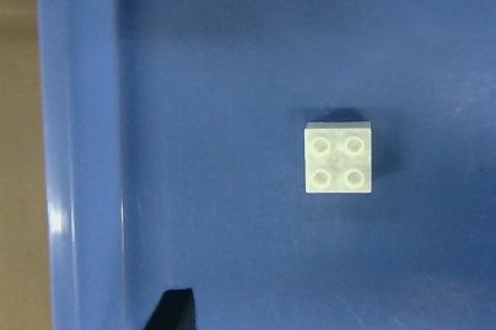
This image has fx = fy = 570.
> What's the approach-axis offset to the white block from the fingertips?
[A] 4.2 inches
[B] 2.1 inches
A
> Report the horizontal and vertical correction that brings the gripper in line with the white block.
left 0.3 inches; up 0.8 inches
